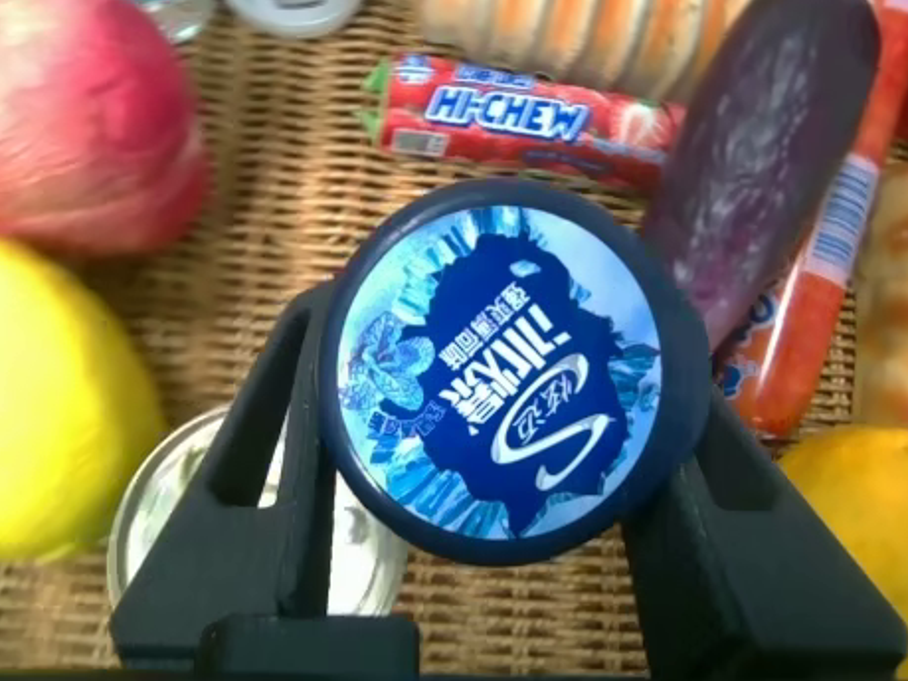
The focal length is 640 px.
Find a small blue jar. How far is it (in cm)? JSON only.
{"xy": [513, 355], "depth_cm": 8.9}
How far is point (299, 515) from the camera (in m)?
0.090
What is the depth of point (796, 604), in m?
0.079
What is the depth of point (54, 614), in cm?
17.5
